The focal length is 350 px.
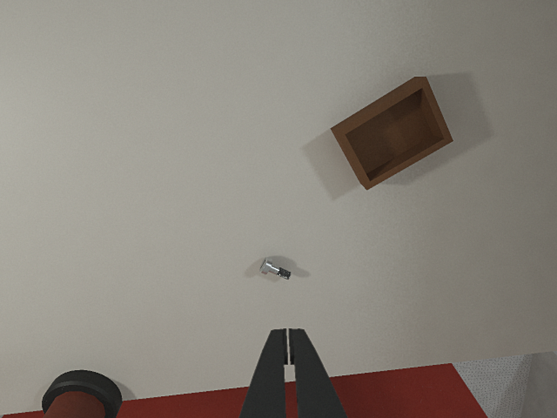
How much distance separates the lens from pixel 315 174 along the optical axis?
35.6 cm

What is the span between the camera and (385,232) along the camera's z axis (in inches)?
15.07

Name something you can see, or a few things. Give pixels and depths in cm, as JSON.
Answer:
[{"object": "tray", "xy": [392, 132], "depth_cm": 34.2}, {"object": "bolt", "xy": [273, 269], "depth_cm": 37.7}]

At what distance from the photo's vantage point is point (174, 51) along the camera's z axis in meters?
0.311

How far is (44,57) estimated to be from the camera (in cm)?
30.8

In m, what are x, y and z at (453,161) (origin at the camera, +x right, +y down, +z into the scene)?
(0.181, -0.049, 0.358)

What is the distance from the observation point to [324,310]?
1.362 ft

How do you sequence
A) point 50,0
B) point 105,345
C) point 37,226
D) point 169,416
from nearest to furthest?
point 50,0
point 37,226
point 105,345
point 169,416

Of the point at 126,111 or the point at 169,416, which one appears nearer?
the point at 126,111

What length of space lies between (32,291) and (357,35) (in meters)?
0.434

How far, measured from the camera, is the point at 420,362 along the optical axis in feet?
1.477

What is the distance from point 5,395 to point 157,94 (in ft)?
1.416

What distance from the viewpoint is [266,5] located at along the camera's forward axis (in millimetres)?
301

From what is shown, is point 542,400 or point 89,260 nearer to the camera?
point 89,260

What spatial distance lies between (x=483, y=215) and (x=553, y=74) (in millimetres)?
149

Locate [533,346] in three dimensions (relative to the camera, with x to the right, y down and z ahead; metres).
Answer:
(0.330, 0.177, 0.448)

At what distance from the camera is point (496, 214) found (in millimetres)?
381

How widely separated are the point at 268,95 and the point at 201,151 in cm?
8.5
